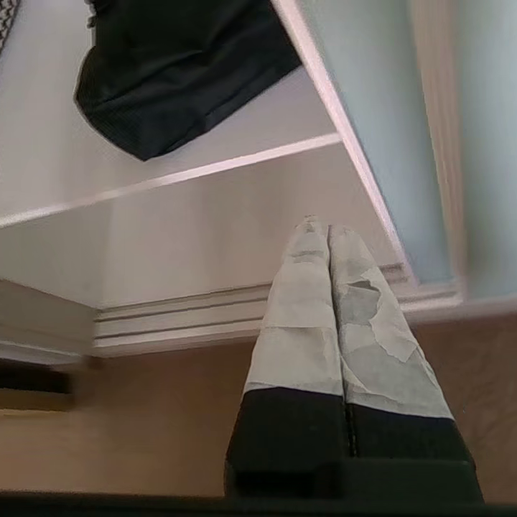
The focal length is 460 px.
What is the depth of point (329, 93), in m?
0.32
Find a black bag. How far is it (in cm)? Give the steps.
Position in the image: (179, 67)
Endpoints: (78, 80), (278, 80)
Span in the image = 278 - 78 = 200 px
True span ~ 21.4 cm
Depth = focal length * true span / span in the image = 460 * 21.4 / 200 = 49.2 cm
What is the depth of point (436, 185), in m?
0.44
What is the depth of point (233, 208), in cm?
106.4
